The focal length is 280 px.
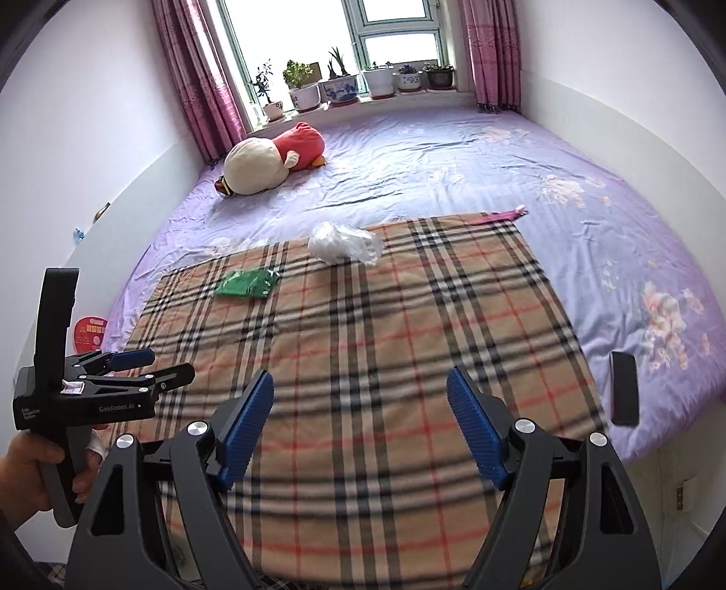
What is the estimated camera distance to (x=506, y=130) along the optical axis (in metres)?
1.167

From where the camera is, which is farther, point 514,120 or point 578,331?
point 514,120

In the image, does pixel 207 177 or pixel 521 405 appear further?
pixel 207 177

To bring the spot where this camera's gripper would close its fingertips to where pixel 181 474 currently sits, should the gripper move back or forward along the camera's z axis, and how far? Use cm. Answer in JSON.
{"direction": "back", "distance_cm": 7.7}

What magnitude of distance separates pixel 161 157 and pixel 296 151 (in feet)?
2.698

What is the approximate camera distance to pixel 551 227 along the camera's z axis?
0.656m

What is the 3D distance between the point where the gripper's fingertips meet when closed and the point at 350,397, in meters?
0.095

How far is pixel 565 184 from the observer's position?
773 mm

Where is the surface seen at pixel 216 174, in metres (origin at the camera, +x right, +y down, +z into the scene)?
(-0.883, -0.752, 1.409)

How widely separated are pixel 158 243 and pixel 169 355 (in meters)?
1.065

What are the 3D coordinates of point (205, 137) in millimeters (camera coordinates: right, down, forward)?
(-990, -1023, 1351)

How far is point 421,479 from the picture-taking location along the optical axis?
0.160 m

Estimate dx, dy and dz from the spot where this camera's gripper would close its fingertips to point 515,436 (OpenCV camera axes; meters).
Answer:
(0.046, 0.006, -0.061)

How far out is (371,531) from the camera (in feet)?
0.460

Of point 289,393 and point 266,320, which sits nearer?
point 289,393

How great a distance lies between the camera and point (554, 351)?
0.194 meters

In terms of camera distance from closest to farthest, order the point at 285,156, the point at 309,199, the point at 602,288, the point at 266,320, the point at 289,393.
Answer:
the point at 289,393
the point at 266,320
the point at 602,288
the point at 309,199
the point at 285,156

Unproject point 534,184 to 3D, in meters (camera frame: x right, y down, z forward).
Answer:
(0.624, -0.411, 0.809)

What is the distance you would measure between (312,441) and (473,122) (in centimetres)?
170.5

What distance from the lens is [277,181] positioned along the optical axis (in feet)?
3.686

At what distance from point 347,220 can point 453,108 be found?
1304 mm

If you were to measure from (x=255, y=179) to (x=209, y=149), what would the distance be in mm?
762

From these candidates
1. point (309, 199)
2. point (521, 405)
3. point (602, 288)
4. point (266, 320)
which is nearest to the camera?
point (521, 405)

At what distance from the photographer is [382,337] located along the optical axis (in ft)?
0.803

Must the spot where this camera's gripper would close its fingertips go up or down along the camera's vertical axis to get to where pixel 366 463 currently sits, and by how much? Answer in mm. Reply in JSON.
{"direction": "down", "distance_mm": 82}

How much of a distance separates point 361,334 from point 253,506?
0.179 metres

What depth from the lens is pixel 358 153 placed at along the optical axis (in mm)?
1202
